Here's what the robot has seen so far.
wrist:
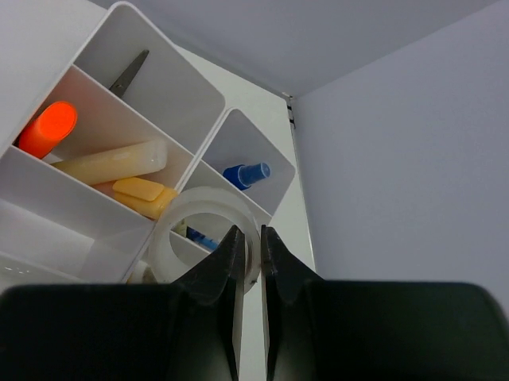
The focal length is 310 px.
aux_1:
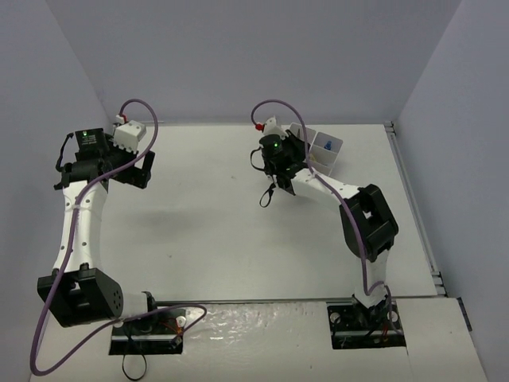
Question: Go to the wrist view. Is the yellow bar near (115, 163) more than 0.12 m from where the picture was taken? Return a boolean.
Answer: True

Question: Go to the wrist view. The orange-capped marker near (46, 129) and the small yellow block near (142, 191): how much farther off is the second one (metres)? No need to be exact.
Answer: 0.04

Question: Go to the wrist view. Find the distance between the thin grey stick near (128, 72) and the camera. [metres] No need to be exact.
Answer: 0.22

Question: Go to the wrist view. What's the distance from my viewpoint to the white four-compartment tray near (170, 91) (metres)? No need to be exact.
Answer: 0.24

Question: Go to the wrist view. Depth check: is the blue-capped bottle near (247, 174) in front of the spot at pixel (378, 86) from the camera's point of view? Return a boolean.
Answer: True

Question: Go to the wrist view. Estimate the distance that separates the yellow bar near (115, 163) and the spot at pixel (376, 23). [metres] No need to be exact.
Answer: 0.43

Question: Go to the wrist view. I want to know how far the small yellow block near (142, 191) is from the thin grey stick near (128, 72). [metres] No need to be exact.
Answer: 0.09

